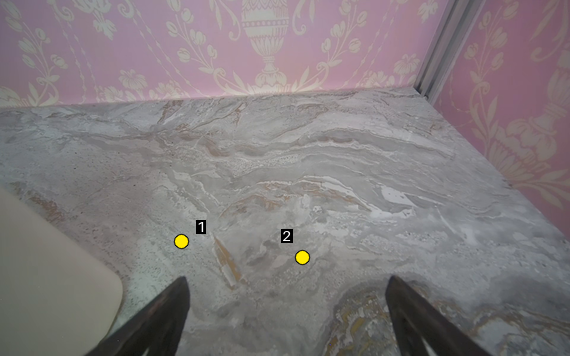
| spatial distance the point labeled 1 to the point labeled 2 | 11.9 cm |
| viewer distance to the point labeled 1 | 19.7 cm |
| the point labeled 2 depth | 18.3 cm |
